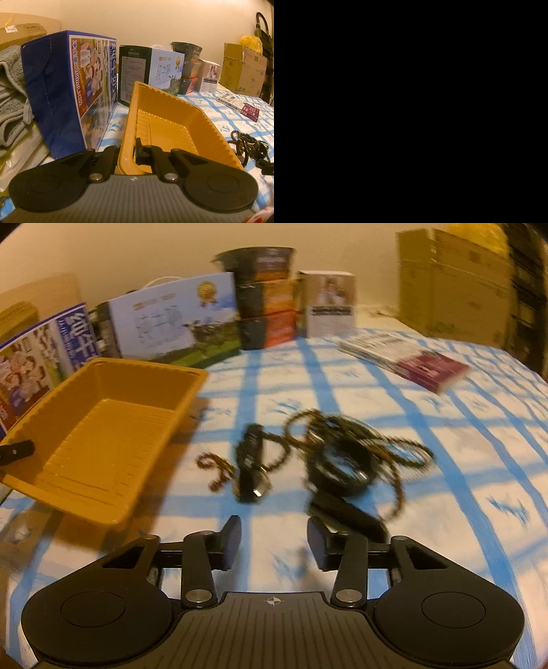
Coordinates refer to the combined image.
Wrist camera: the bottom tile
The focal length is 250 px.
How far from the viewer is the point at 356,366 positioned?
0.451m

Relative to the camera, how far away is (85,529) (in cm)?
20.9

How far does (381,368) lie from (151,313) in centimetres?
44.0

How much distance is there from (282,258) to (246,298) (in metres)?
0.139

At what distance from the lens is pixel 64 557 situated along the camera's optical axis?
7.12 inches

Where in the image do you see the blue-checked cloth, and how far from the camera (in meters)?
[479,463], 0.233 meters

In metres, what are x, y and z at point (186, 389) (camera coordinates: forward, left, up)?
(0.344, 0.125, 0.101)

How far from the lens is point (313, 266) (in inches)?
36.78

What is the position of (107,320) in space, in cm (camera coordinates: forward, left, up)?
(32.6, 28.8, 24.2)

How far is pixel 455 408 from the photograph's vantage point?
32.6cm

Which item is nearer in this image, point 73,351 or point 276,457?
point 276,457

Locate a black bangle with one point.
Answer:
[342, 470]

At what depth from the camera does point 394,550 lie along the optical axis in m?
0.076

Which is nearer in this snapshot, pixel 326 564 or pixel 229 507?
pixel 326 564

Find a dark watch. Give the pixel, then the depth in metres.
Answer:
[252, 470], 0.223 metres

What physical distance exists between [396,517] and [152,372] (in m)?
0.361

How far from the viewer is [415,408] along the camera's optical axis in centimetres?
32.7

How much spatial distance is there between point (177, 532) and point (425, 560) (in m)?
0.195

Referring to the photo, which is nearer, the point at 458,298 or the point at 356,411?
the point at 356,411

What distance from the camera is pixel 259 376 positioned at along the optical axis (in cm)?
43.9

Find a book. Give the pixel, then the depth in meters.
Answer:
[411, 360], 0.428 meters

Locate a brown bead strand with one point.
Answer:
(397, 449)
